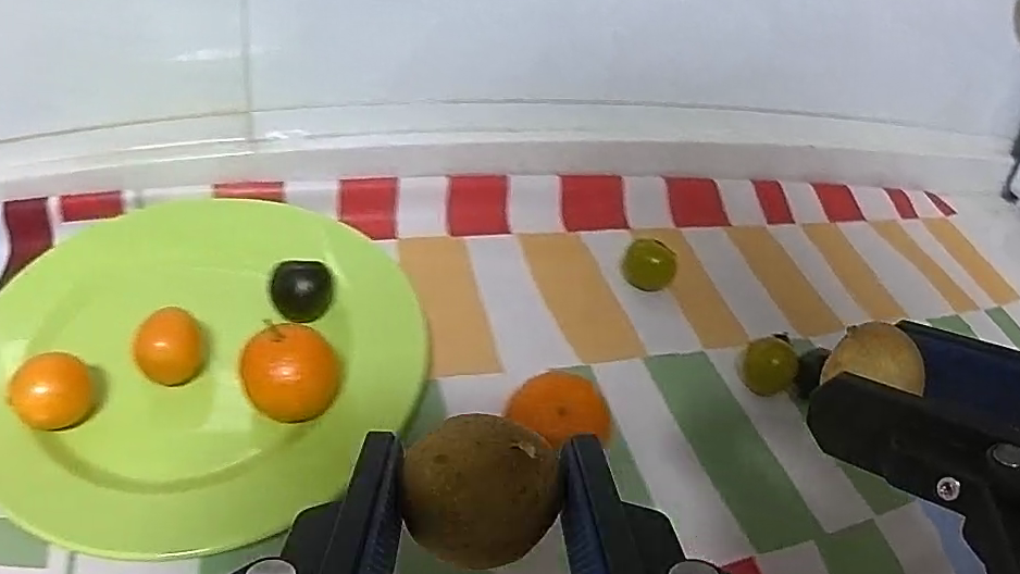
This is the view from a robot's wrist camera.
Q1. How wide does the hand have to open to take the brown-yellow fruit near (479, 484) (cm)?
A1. 2.6 cm

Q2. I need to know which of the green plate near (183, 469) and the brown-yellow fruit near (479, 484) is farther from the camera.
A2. the green plate

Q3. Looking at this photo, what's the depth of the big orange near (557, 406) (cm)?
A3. 24.2 cm

